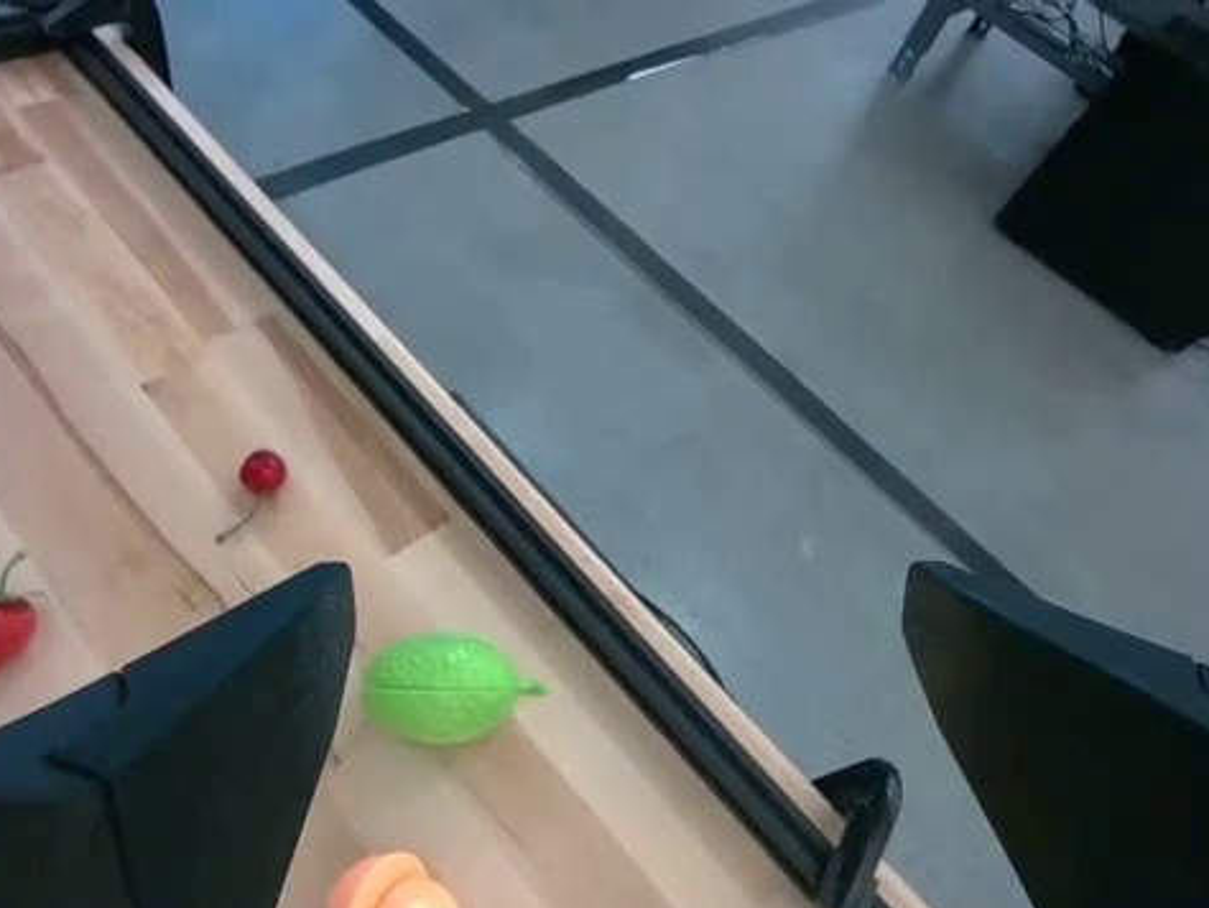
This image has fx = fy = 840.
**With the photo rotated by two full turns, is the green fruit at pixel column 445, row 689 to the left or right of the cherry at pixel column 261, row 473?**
right

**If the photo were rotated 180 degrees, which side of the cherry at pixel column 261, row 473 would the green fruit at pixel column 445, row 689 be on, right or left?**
left

